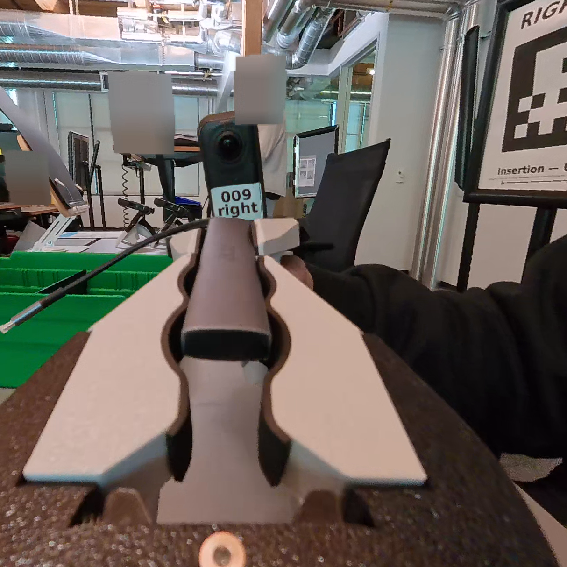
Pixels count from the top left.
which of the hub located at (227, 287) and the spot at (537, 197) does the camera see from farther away The spot at (537, 197) is more distant.
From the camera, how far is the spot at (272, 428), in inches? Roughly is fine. I'd say 3 in.
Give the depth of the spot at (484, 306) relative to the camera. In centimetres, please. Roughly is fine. Roughly 37 cm from the viewpoint.
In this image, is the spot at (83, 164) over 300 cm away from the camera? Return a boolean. False
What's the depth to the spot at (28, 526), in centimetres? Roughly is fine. The camera is 5 cm from the spot at (28, 526).
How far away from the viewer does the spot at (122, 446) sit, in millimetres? Maybe 63 mm.
